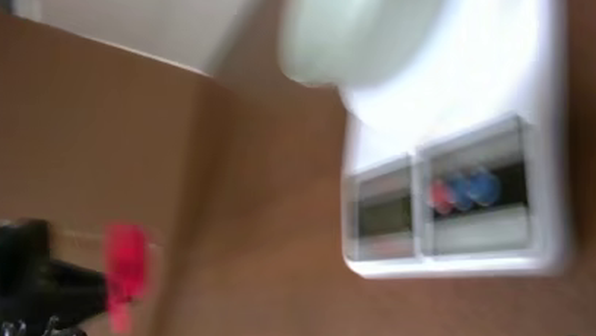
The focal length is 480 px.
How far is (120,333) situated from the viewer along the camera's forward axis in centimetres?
90.9

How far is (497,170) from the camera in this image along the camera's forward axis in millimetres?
204

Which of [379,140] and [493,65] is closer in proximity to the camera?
[493,65]

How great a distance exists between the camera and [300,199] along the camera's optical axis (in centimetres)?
43.9

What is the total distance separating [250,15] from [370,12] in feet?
2.060

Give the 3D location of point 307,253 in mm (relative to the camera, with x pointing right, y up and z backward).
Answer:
(8, -72, -396)

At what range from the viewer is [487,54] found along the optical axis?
22.0 cm

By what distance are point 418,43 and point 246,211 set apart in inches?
14.63

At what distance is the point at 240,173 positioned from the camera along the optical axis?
0.634 meters

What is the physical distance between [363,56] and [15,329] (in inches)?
11.10

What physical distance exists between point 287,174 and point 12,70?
0.743 m

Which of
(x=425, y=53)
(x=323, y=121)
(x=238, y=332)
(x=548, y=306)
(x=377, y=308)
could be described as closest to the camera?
(x=548, y=306)

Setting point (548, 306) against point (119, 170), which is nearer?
point (548, 306)

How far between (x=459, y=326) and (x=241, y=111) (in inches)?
20.77

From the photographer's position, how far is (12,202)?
0.889 meters

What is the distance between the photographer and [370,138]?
300mm

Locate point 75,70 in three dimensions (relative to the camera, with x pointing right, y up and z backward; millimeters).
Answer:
(-455, 198, -1002)

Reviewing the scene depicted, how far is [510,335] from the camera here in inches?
7.83

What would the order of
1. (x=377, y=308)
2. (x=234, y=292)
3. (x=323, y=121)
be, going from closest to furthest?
1. (x=377, y=308)
2. (x=323, y=121)
3. (x=234, y=292)

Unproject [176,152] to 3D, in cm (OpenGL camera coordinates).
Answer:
(-26.0, 3.2, -103.7)

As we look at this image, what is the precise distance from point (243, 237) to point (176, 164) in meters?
0.518

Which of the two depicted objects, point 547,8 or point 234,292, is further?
point 234,292

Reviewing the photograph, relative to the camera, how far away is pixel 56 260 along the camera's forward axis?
1.194 feet
